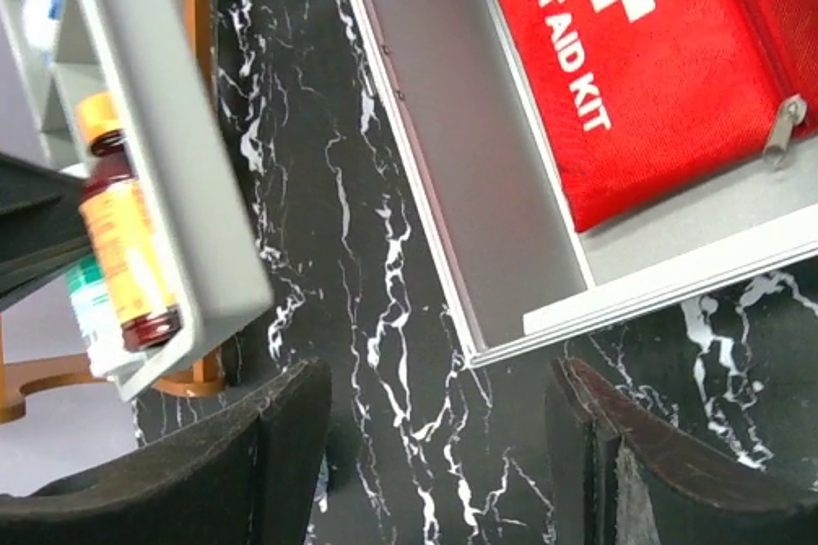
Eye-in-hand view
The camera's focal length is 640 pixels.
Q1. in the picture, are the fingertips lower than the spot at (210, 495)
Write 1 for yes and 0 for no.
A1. 0

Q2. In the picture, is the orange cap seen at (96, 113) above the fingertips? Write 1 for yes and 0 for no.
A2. 1

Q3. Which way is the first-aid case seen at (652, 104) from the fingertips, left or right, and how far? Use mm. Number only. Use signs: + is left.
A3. -92

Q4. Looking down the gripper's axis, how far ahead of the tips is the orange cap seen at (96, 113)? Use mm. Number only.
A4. 130

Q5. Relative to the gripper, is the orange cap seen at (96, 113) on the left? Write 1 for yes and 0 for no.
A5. 1

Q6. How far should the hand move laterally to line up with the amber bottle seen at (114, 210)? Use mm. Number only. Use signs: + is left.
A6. 122

